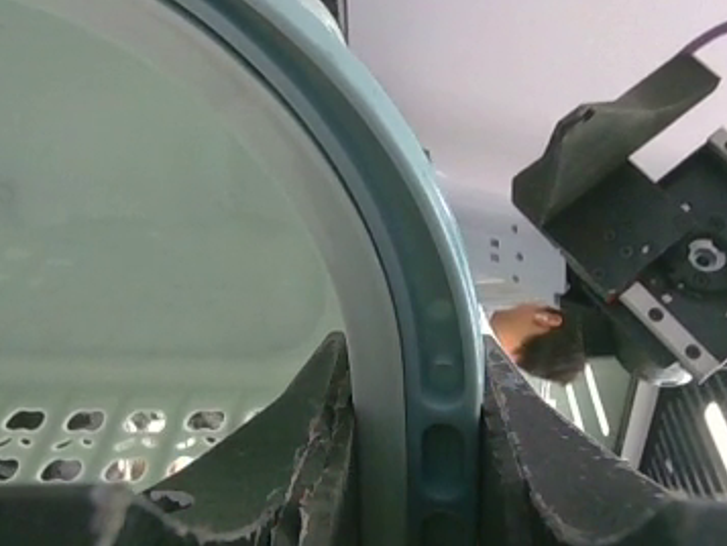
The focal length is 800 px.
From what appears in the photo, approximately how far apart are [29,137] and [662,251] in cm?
24.2

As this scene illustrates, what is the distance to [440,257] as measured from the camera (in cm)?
10.1

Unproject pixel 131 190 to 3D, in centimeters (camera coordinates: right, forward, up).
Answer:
(-5.0, 17.5, 1.8)

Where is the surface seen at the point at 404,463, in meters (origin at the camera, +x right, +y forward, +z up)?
(0.006, 0.107, -0.025)

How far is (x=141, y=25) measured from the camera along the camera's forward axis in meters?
0.097

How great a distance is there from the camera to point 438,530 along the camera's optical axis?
110 millimetres

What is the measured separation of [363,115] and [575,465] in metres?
0.048

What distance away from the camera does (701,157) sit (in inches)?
13.17

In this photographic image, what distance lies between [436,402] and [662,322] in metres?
0.235

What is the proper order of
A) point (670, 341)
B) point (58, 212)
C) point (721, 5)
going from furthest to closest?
point (721, 5) > point (670, 341) > point (58, 212)

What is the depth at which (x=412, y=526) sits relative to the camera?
0.360 ft

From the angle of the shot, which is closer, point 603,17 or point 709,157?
point 709,157

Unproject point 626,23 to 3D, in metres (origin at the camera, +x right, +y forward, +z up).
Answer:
(0.217, 0.638, 0.206)

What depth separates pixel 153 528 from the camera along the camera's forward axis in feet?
0.137

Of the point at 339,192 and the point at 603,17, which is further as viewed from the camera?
the point at 603,17

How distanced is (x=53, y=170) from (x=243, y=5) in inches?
3.64

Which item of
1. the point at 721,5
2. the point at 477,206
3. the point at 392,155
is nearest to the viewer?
the point at 392,155

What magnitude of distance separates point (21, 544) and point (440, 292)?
0.239 feet

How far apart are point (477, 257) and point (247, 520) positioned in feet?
1.564

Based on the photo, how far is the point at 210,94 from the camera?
0.099m

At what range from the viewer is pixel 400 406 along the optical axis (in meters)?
0.106

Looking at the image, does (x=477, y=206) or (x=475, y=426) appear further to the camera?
(x=477, y=206)

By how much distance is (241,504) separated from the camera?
7.2cm
